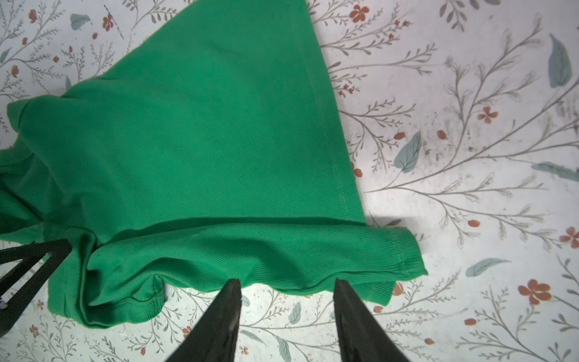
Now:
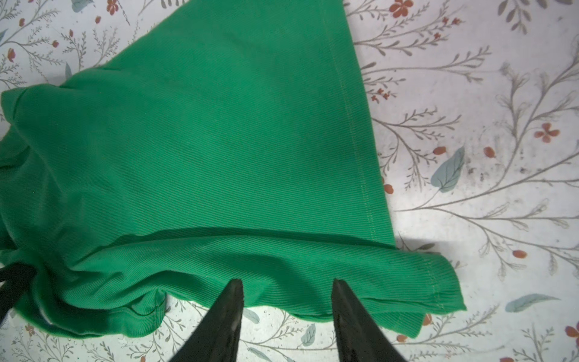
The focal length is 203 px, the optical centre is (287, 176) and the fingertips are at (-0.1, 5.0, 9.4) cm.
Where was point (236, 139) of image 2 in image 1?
[221, 136]
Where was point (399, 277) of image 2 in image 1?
[370, 250]
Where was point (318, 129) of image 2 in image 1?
[294, 123]
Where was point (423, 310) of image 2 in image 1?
[392, 278]
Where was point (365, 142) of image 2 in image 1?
[335, 132]
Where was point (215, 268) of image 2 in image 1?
[206, 253]
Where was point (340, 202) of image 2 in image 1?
[316, 187]
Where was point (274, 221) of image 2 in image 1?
[258, 208]
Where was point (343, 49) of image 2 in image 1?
[311, 52]
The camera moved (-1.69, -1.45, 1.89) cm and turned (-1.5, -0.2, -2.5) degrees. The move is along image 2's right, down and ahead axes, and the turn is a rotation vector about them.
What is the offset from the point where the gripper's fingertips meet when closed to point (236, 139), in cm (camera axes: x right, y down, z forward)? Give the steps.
Same point in image 1: (221, 136)
Lens distortion: small
Without the rotation = (221, 136) rotated by (1.5, 0.2, 2.5) degrees = (223, 128)
Disparity in x = 223 - 236 = -13 px
Pixels from centre = 223 - 287 = -64 px
Depth = (focal length * move right - pixels from centre * move ahead) / disparity = (203 * (-1.69) - (-64) * 1.89) / (-13) = (-343.07 - (-120.96)) / (-13) = -222.11 / (-13) = 17.1 cm
Right of the camera: about -4.3 cm
Down from the camera: about -2.9 cm
From the fingertips = (right, down, depth) - fingertips = (-4.3, -2.9, 17.1) - (-0.1, 5.0, 9.4) = (-4.2, -7.9, 7.7) cm
Between the fingers? no
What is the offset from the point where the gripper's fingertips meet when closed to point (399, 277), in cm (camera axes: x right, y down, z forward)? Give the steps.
Same point in image 1: (370, 250)
Lens distortion: small
Without the rotation = (370, 250) rotated by (1.5, 0.2, 2.5) degrees = (367, 248)
Disparity in x = 367 - 399 = -32 px
Pixels from centre = 367 - 287 = 80 px
Depth = (focal length * move right - pixels from centre * move ahead) / disparity = (203 * (-1.69) - 80 * 1.89) / (-32) = (-343.07 - 151.2) / (-32) = -494.27 / (-32) = 15.4 cm
Right of the camera: about 8.5 cm
Down from the camera: about 7.2 cm
From the fingertips = (right, down, depth) - fingertips = (8.5, 7.2, 15.4) - (-0.1, 5.0, 9.4) = (8.6, 2.2, 6.0) cm
Between the fingers? no
